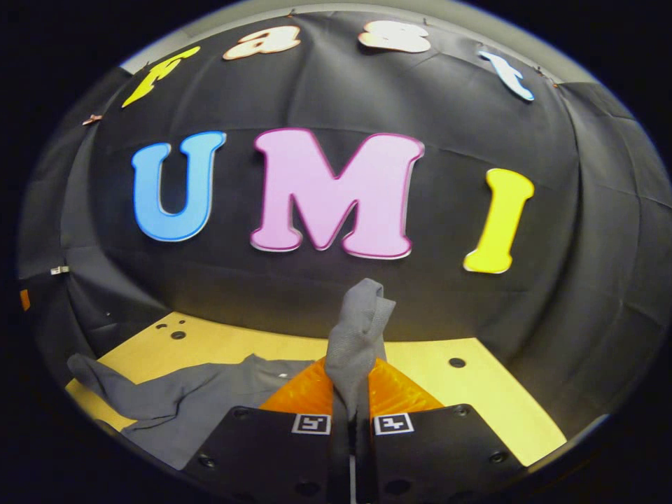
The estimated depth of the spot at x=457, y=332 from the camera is 57.3cm.
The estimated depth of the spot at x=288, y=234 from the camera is 47.3cm.
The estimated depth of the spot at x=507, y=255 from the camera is 46.1cm.
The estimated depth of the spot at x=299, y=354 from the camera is 52.9cm.
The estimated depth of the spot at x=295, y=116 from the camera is 38.6cm.
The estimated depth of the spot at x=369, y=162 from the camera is 41.2cm.
